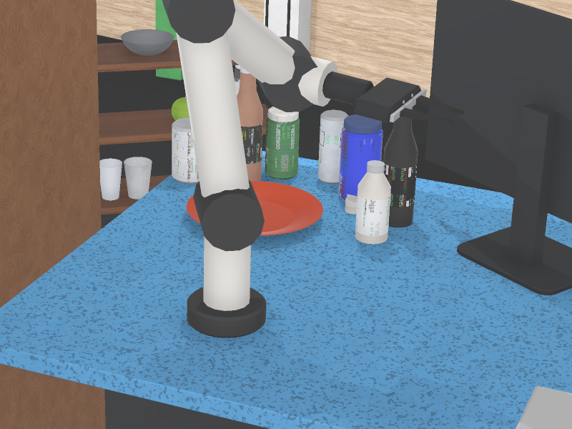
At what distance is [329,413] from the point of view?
6.564 feet

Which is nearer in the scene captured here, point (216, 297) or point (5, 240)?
point (216, 297)

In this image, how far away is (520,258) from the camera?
8.027ft

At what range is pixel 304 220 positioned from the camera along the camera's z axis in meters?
2.569

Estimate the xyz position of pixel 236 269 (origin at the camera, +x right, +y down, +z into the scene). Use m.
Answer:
(-0.075, 0.083, 2.171)

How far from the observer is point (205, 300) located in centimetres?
221.2

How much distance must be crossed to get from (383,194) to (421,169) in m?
2.636

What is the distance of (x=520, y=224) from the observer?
2429 mm

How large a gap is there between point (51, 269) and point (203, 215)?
0.393 metres

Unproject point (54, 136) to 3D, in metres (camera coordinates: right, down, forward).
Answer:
(-0.460, -0.156, 2.875)

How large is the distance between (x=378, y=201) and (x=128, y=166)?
5.894 feet

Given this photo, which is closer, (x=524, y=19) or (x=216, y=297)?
(x=216, y=297)

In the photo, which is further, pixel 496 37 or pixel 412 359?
pixel 496 37

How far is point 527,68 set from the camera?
2371 millimetres

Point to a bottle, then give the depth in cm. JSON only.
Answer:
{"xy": [373, 205], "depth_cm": 248.7}

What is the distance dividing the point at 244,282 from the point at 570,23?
65.7 cm

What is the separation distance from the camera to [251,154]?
2727mm

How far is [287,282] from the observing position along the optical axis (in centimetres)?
237.0
